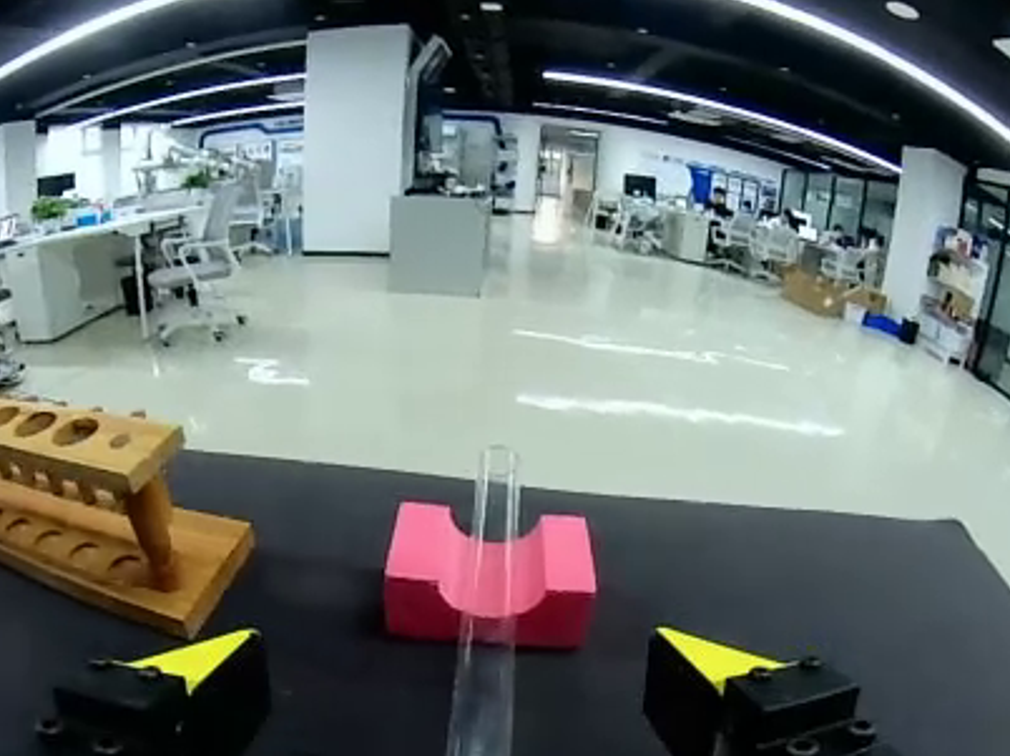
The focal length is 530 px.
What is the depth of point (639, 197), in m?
5.484
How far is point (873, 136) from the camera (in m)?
3.927
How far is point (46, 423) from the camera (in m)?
0.176
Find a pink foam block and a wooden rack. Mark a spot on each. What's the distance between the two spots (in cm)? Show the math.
Pink foam block: at (430, 594), depth ≈ 19.2 cm
Wooden rack: at (66, 501), depth ≈ 23.1 cm
Offset across the image ≈ 21.1 cm
Depth offset = 23.1 − 19.2 = 3.9 cm
Total distance = √(offset across the image² + depth offset²) = √(21.1² + 3.9²) = 21.5 cm
